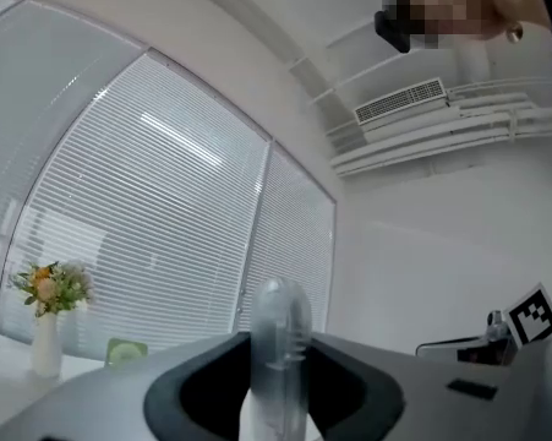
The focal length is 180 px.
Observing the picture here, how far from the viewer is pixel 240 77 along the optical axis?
1142 mm

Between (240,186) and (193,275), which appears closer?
(193,275)

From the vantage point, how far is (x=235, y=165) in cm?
103.5

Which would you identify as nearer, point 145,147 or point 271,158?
point 145,147

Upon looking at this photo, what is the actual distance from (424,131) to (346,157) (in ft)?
2.537

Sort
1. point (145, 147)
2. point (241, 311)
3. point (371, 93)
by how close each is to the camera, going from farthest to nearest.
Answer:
1. point (371, 93)
2. point (241, 311)
3. point (145, 147)

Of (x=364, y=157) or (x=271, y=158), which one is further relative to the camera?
(x=364, y=157)

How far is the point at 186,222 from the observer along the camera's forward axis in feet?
2.576

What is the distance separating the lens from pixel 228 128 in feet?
3.380

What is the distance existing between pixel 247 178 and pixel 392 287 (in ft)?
4.986

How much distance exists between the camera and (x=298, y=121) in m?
1.574

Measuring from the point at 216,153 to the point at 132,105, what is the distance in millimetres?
471

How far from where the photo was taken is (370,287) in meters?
1.544

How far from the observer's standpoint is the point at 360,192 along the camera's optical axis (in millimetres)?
2014

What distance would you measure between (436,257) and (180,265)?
1.933 m

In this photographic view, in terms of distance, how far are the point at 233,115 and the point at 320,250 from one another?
3.995ft

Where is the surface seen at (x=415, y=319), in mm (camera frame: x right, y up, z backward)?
(1197, -796, -1210)

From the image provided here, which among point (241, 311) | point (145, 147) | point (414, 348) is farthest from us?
point (414, 348)

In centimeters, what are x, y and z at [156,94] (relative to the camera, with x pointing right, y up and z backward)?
(-57.6, 63.7, -73.5)

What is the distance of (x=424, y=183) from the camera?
5.376 ft

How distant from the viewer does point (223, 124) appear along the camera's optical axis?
101.1cm

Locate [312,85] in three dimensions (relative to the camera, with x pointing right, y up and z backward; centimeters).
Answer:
(39.2, 145.3, -176.6)

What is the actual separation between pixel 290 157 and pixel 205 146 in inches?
27.86
